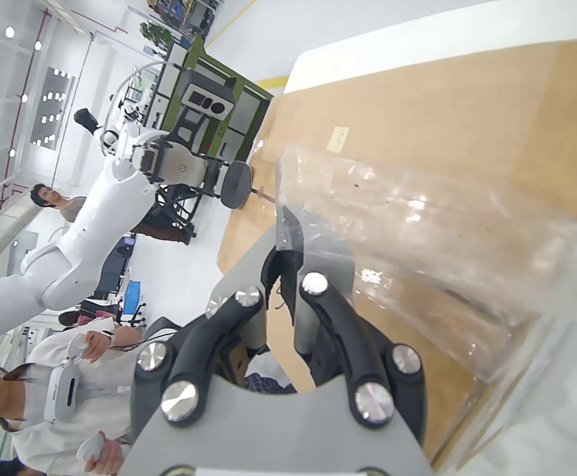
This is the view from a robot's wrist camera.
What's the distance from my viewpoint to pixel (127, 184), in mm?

404 millimeters or so.

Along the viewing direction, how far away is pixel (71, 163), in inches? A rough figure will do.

Its depth is about 206 inches.

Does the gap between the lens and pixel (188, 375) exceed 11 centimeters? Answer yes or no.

no

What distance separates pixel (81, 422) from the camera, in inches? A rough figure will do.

The camera is 29 inches from pixel (81, 422).

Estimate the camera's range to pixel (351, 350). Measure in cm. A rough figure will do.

Somewhere near 7 centimeters.

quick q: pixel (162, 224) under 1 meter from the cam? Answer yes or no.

no

